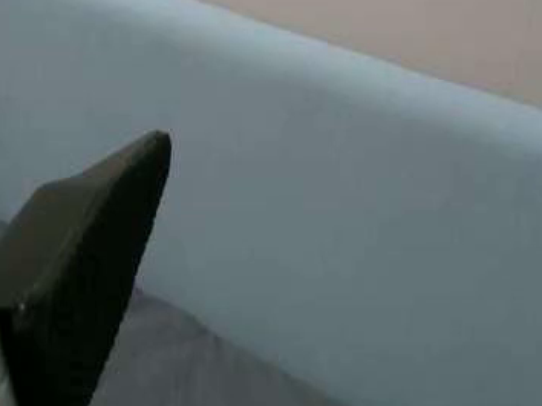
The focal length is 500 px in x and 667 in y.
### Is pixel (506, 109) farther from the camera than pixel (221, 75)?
Nope

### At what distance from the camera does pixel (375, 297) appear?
About 72.5 cm.

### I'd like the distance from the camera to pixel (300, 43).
72.7 cm or so.

